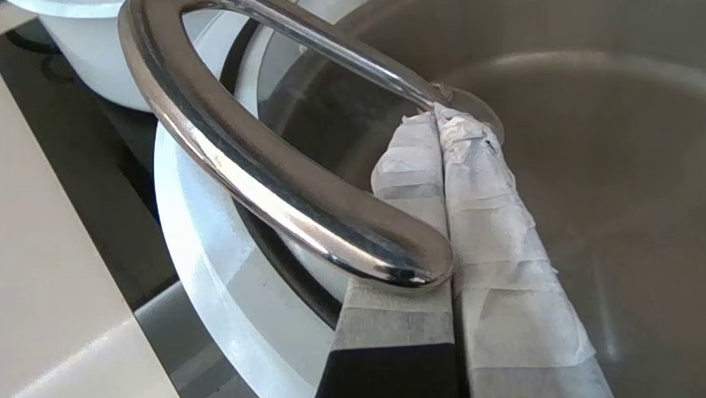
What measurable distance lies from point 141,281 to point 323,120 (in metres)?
0.173

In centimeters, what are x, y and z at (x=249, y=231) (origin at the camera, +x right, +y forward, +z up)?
(-2.6, 14.3, -0.8)

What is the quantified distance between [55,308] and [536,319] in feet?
1.184

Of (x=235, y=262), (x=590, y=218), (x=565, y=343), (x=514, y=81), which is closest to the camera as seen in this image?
(x=565, y=343)

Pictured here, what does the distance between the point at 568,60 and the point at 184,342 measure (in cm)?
28.2

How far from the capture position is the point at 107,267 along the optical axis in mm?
376

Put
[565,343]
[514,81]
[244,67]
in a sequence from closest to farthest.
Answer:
[565,343] → [244,67] → [514,81]

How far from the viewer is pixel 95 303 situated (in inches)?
14.10

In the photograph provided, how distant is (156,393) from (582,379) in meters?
0.290

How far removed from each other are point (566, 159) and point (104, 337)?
287 mm

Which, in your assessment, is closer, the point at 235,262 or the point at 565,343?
the point at 565,343

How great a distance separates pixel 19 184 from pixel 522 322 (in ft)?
1.523

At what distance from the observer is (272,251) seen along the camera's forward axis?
140 millimetres

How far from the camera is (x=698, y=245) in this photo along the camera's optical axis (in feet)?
0.819

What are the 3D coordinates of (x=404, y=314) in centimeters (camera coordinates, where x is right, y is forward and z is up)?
(0.7, 7.7, -1.6)

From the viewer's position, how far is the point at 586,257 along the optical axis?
26.4cm

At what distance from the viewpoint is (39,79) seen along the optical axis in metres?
0.527

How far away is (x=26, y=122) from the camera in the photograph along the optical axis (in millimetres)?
489

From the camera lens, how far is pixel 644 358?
23.1 centimetres

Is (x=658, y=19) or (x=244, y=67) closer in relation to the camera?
(x=244, y=67)

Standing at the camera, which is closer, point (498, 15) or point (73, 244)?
point (498, 15)

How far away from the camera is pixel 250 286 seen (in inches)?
5.21

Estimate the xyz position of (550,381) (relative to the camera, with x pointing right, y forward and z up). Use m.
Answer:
(0.025, 0.069, -0.023)
